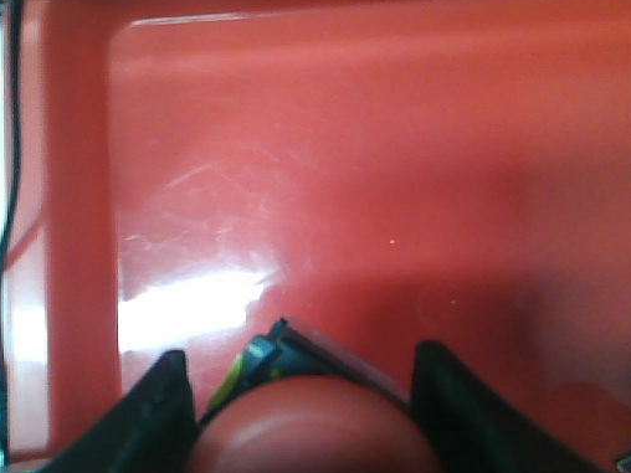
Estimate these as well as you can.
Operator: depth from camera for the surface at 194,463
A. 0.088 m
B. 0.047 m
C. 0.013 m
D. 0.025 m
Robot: A
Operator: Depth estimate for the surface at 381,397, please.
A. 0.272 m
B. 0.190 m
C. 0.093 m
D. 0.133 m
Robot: C
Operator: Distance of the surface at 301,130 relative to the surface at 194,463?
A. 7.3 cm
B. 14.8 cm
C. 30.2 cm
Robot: B
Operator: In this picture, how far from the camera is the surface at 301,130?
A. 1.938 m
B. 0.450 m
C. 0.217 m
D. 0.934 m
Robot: C
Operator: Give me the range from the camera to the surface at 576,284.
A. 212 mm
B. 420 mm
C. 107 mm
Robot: A
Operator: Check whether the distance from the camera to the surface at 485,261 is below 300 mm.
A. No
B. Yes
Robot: B
